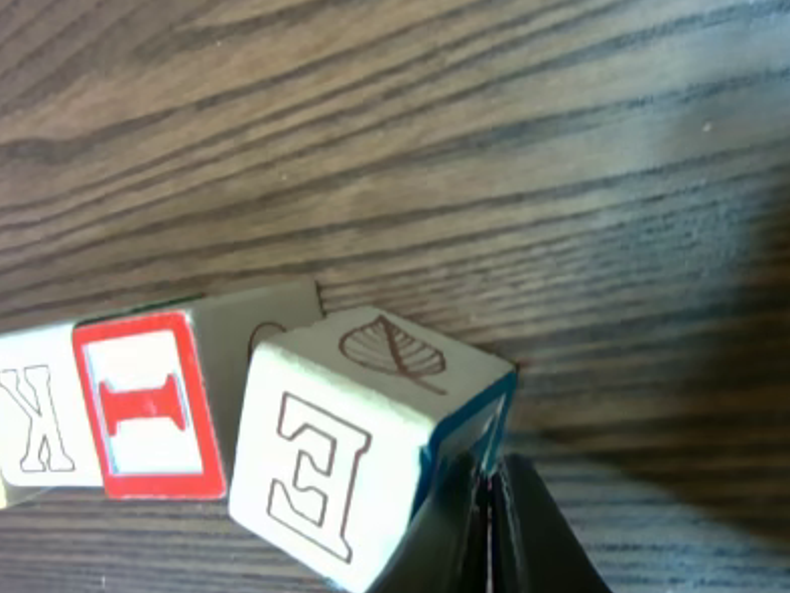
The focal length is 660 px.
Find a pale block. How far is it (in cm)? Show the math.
Location: (162, 360)
Opposite edges: (191, 302), (227, 480)
Size in pixels = √((227 - 191)² + (480 - 302)²) = 182 px
Actual size ≈ 2.8 cm
Distance = focal length · actual size / size in pixels = 660 · 2.8 / 182 = 10.2 cm
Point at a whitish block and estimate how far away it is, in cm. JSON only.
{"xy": [377, 396], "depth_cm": 8.7}
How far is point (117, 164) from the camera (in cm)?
14.5
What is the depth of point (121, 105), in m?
0.142
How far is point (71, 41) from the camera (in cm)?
14.7
